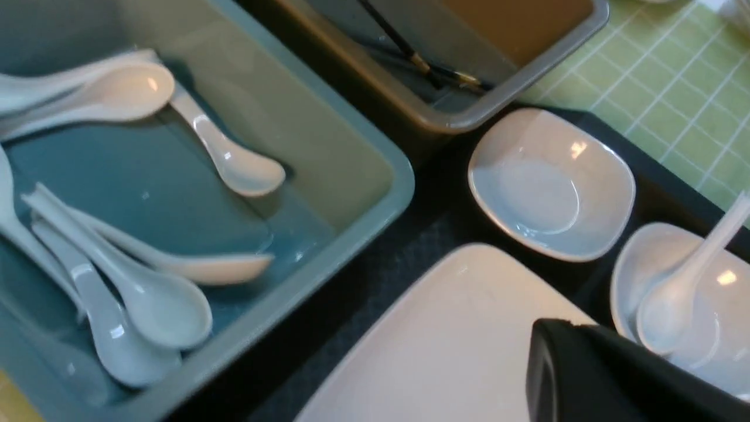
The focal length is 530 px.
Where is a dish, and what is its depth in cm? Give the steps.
Location: (551, 180)
Edge pixels: (478, 143), (622, 229)
Apparent span = √((622 - 478)² + (229 - 143)²) = 168 px
Actual span ≈ 12.4 cm
Distance from the camera = focal length × actual span / apparent span = 530 × 12.4 / 168 = 39.1 cm
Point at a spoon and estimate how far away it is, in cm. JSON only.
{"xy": [665, 308], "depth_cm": 37.7}
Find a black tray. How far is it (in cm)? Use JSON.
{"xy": [264, 388], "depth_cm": 31.8}
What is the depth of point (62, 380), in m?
0.231
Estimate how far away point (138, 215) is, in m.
0.358
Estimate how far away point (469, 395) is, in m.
0.335
